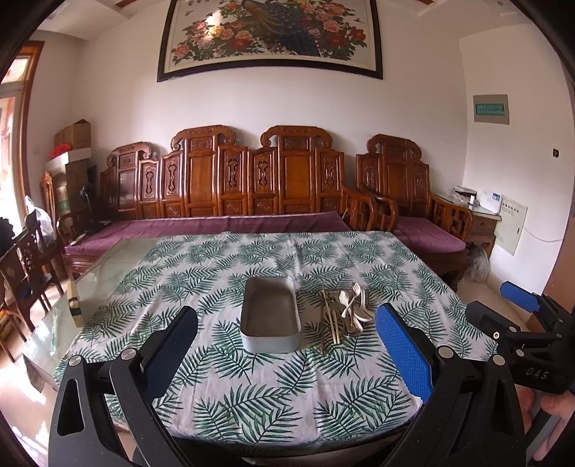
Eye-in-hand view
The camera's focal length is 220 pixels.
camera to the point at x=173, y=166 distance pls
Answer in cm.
147.1cm
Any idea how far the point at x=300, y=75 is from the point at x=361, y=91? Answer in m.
0.495m
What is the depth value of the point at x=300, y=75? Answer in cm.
130.8cm
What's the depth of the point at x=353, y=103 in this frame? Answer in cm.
141.1cm
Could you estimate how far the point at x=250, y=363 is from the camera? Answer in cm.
39.0cm
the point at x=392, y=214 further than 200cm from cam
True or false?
false
